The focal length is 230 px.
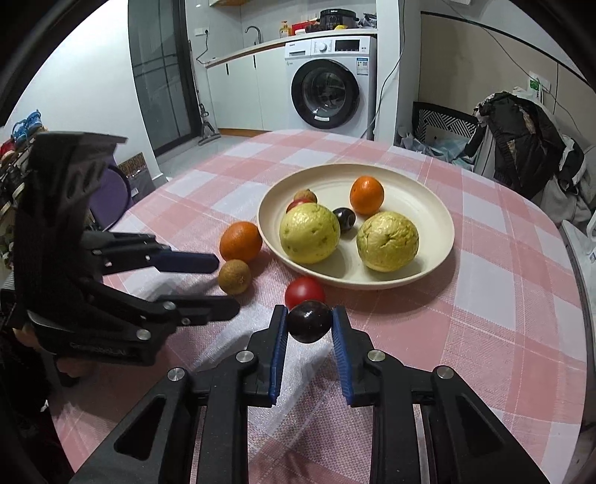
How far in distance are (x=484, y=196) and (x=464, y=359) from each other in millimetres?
289

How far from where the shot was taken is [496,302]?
155mm

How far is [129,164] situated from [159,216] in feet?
4.509

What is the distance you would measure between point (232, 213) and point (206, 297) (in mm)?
164

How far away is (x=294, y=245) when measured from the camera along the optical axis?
0.169m

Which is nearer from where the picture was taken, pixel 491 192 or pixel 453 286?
pixel 453 286

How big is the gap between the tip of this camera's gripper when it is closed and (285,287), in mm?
62

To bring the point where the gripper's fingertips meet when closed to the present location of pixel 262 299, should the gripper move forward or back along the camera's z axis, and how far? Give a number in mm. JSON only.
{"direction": "forward", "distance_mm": 52}

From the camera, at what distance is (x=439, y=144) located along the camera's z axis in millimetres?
1327

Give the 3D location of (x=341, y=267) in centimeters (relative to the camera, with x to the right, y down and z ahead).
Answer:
(2.9, 0.8, 19.3)

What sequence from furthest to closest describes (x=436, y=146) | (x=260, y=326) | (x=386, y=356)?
(x=436, y=146) > (x=260, y=326) > (x=386, y=356)

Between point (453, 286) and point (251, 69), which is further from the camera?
point (251, 69)

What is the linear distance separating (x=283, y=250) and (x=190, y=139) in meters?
2.640

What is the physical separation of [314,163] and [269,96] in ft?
5.606

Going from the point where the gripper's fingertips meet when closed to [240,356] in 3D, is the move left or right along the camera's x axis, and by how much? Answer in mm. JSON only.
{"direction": "left", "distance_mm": 26}

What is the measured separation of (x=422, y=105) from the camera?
1244mm

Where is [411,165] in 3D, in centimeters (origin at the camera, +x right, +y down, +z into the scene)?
(17.9, -16.0, 34.3)

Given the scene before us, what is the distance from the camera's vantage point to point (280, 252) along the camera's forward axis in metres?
0.191

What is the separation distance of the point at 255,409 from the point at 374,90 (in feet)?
4.697

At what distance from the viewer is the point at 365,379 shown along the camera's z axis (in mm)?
69

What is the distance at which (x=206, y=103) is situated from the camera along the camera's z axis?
192.3 cm

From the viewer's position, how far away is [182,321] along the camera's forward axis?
0.113 metres

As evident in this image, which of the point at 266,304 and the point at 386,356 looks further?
the point at 266,304

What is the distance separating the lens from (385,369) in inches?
2.67

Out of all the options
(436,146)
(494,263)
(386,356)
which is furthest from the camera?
(436,146)

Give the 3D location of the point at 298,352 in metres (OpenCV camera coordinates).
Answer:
(-0.007, 0.065, 0.147)

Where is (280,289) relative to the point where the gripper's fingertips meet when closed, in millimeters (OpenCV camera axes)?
(-23, -11, 57)
